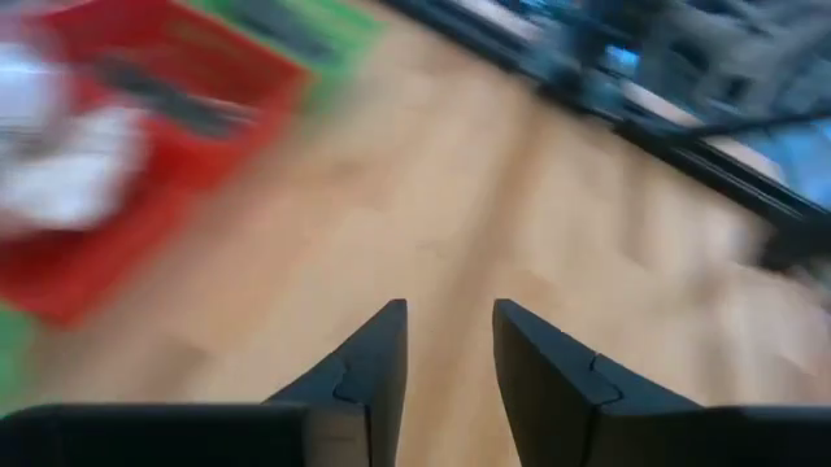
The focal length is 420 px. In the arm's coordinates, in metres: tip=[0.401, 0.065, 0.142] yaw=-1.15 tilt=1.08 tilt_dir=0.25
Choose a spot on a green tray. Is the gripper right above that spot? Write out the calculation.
Green tray: pixel (351, 27)
Spot straight below the gripper: (348, 451)
Gap right in the picture ~ -0.048 m
Gap up in the picture ~ 0.345 m
Picture right, in the arm's axes = (cos(yaw), sin(yaw)) = (cos(-1.15), sin(-1.15)) = (0.408, -0.913)
Picture up, in the arm's axes = (-sin(yaw), cos(yaw)) = (0.913, 0.408)
Move = gap right * picture right + gap up * picture up = -0.048 * (0.408, -0.913) + 0.345 * (0.913, 0.408) = (0.295, 0.185) m
Target = tip + move = (0.401, 0.065) + (0.295, 0.185) = (0.696, 0.250) m
Length of the move = sqrt(0.295**2 + 0.185**2) = 0.348 m
Lined up (within 0.02 m)? 0.348 >= 0.02, so no
